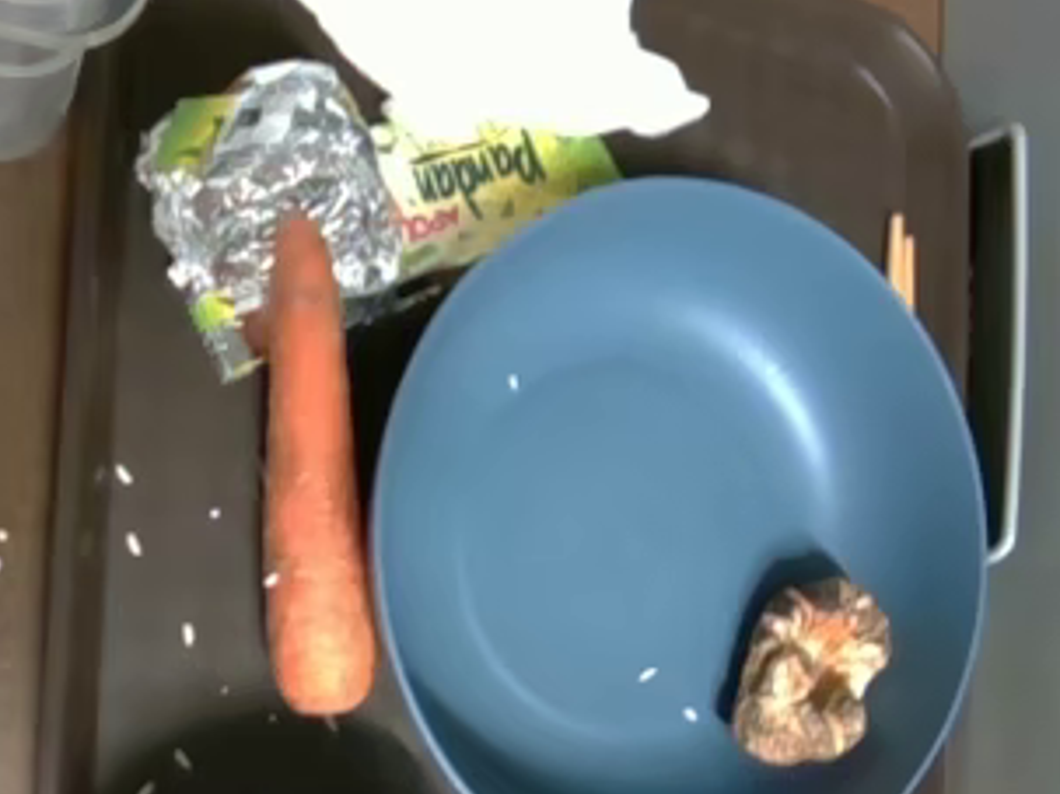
**What distance separates the blue plate at (676, 435) from the foil at (250, 183)?
1: 15.5 centimeters 2: 10.3 centimeters 3: 34.7 centimeters 4: 23.2 centimeters**
1

**Can the hand, opened 4 centimeters, get around the carrot at (313, 515)?
1: No 2: Yes**
2

**Kindly provide the distance between the carrot at (313, 515) and the brown tray at (834, 127).
1: 24.2 centimeters 2: 67.2 centimeters 3: 111.9 centimeters 4: 40.3 centimeters**
1

**Sanity check: how long is the carrot at (313, 515) really?
1: 2.9 centimeters 2: 1.4 centimeters 3: 13.0 centimeters 4: 6.2 centimeters**
3

**Between the blue plate at (676, 435) and the carrot at (313, 515), which is further from where the shot was taken?
1: the blue plate 2: the carrot**
1

**Is the brown tray at (834, 127) nearer the camera than the foil at (250, 183), or is it the reverse?
1: the brown tray 2: the foil**
2

